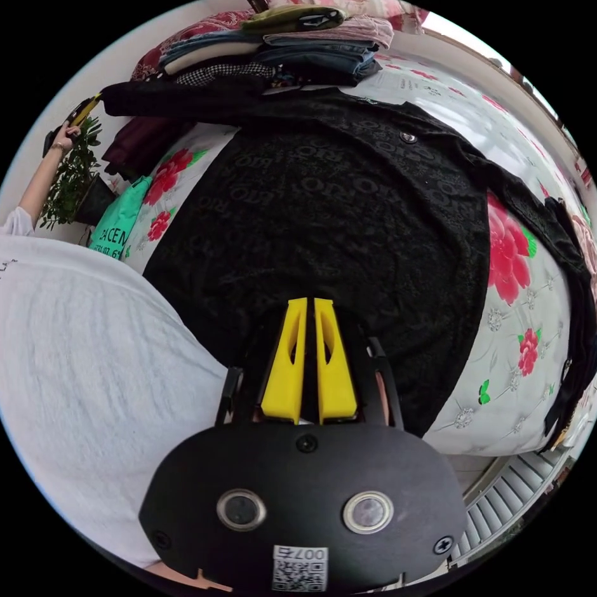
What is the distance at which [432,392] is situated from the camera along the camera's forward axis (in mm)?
181

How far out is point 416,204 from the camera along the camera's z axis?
22.6 cm

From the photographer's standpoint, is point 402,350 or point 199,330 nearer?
point 402,350

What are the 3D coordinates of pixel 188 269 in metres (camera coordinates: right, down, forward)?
(-0.200, -0.054, 0.287)

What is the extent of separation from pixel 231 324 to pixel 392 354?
229 millimetres

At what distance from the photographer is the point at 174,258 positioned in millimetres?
298

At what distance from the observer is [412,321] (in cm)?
20.8

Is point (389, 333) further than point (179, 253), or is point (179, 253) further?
point (179, 253)

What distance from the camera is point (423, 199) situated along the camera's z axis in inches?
8.75

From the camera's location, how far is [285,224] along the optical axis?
0.27 meters

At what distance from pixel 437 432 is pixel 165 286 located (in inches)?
20.91

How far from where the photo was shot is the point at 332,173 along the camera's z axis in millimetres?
266

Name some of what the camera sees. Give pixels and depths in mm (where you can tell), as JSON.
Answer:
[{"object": "floral bedspread", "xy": [522, 324]}, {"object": "black long sleeve", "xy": [324, 210], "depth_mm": 258}, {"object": "potted plant", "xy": [73, 174]}]

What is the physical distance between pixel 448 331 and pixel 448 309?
0.03 meters

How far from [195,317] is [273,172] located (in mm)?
296

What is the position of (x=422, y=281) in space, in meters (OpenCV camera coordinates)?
(0.172, -0.025, 0.214)

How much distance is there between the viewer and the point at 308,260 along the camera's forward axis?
25.0 cm
